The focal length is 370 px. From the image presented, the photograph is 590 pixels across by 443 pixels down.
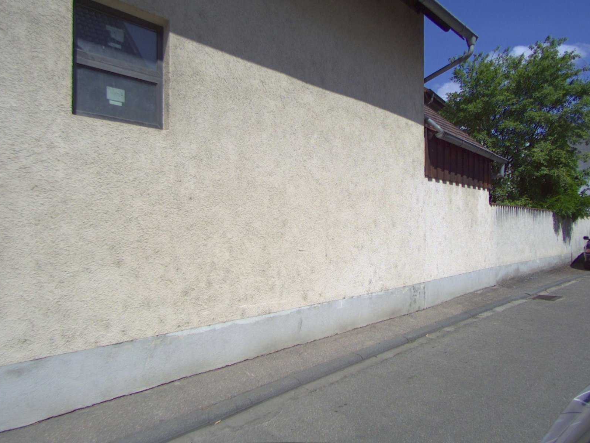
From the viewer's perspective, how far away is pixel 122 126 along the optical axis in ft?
10.3

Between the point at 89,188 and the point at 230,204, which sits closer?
the point at 89,188

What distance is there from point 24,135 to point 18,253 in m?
0.84

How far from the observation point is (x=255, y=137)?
4.07 m

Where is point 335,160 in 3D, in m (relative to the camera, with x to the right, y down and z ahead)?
(0.54, -0.79, 4.94)

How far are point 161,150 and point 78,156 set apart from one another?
27.2 inches

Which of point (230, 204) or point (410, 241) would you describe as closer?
point (230, 204)

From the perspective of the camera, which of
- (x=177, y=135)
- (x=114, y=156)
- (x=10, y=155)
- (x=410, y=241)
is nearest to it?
(x=10, y=155)

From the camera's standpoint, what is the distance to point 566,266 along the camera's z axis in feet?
40.1

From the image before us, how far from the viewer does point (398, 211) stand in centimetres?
590

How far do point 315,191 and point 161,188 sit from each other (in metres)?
1.98

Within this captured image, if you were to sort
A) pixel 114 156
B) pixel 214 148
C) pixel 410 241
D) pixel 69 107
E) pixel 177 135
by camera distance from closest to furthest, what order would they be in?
pixel 69 107 < pixel 114 156 < pixel 177 135 < pixel 214 148 < pixel 410 241

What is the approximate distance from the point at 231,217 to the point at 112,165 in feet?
4.05

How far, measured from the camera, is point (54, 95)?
110 inches

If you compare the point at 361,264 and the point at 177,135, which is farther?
the point at 361,264

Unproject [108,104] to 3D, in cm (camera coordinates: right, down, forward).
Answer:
(-163, -98, 317)

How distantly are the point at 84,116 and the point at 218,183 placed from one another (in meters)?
1.30

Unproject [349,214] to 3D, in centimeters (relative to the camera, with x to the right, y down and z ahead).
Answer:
(75, -10, 511)

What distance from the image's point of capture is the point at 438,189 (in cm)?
689

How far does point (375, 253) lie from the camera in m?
5.48

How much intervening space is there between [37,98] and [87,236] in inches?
41.7

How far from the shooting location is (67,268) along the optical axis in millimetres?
2834

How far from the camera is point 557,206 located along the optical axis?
12123 millimetres
